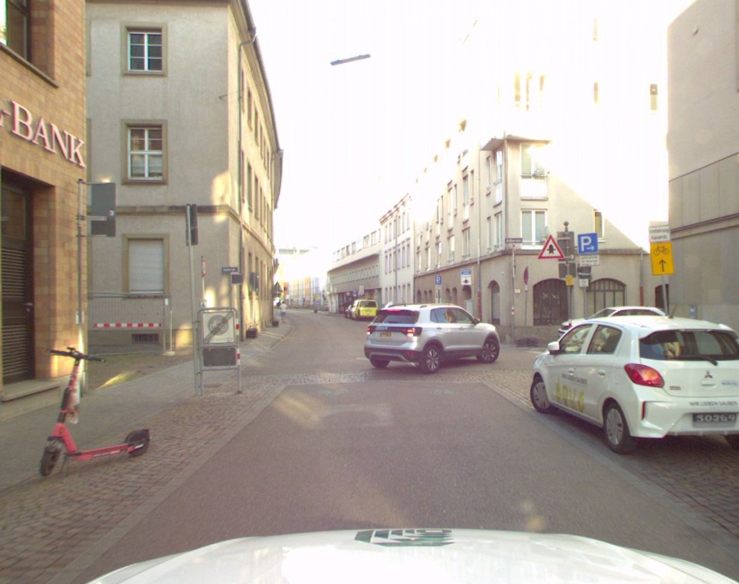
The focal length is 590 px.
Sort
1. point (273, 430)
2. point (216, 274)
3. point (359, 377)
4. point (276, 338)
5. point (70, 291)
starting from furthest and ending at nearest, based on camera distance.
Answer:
point (276, 338)
point (216, 274)
point (359, 377)
point (70, 291)
point (273, 430)

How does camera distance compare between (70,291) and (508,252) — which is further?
(508,252)

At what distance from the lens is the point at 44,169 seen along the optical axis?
384 inches

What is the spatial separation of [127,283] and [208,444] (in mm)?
17150

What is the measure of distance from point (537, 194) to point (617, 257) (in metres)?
4.04

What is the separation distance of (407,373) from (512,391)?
3295mm

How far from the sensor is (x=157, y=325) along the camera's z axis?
63.2 feet

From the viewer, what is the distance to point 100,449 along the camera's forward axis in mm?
6163

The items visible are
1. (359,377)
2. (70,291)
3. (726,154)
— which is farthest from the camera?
(359,377)

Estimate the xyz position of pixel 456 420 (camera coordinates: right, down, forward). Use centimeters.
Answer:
(118, 171, 783)

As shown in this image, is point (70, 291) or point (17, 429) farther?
point (70, 291)

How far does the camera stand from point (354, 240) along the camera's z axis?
245 feet

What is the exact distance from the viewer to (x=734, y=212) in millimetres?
9547

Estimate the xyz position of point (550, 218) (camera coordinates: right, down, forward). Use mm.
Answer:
(7268, -2890, 23315)

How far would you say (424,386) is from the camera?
1119 centimetres

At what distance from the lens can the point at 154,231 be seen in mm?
22522

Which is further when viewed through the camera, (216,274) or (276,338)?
(276,338)

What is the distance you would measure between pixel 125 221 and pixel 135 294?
4768 mm

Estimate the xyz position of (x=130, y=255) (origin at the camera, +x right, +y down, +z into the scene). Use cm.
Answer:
(-881, -130, 2248)

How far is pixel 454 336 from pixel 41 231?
876cm

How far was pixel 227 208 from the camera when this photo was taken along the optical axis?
22.6m

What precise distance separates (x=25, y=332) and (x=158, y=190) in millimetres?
13649

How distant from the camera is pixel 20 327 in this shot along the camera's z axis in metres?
9.66
